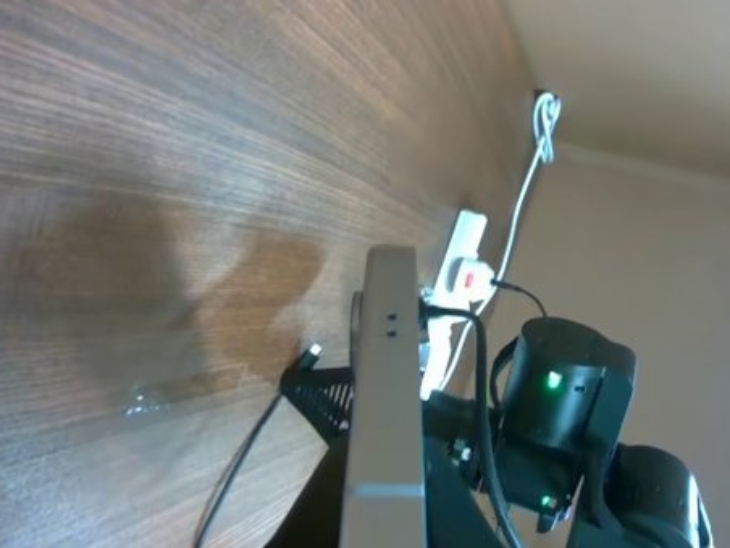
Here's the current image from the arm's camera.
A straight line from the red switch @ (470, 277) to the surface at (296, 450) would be 28 cm long.
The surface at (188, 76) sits 24 cm from the camera.
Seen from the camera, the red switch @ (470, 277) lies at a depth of 61 cm.
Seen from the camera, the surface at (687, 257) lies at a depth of 88 cm.
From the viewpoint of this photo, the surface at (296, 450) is 45 cm away.
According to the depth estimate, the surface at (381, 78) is 38 cm from the camera.
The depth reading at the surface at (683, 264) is 88 cm.
